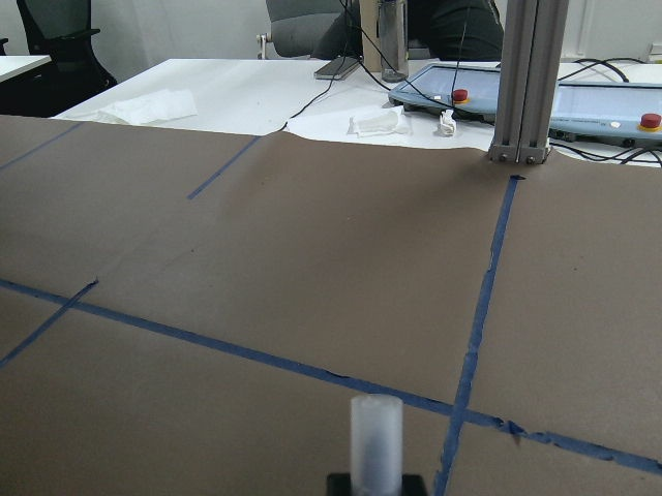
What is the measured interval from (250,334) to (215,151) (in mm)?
413

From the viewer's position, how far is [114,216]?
637 millimetres

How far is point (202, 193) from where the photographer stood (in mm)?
657

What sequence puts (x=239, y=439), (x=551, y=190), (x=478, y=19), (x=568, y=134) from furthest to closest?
1. (x=478, y=19)
2. (x=568, y=134)
3. (x=551, y=190)
4. (x=239, y=439)

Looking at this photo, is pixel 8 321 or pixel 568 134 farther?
pixel 568 134

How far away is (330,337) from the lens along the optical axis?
0.424 meters

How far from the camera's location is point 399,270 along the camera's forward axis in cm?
48.2

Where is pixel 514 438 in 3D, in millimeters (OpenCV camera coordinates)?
(126, 133, 330)

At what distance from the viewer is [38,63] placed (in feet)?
5.920

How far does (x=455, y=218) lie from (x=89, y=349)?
15.72 inches

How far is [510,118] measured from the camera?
57.8 centimetres

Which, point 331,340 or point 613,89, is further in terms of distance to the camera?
point 613,89

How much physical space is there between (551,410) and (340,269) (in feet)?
0.762

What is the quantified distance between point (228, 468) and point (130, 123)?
1015 millimetres

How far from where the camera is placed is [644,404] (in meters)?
0.339

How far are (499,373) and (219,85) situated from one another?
1.188 metres

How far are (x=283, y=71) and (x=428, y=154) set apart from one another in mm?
836

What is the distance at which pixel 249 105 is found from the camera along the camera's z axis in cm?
117.7

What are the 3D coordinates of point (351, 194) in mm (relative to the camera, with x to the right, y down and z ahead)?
(24, -66, 607)

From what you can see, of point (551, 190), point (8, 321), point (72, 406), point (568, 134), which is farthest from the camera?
point (568, 134)

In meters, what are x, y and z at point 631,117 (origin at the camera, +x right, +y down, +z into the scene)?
(0.523, -0.226, 0.834)

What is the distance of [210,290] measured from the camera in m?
0.493

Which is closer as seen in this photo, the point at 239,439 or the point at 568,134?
the point at 239,439
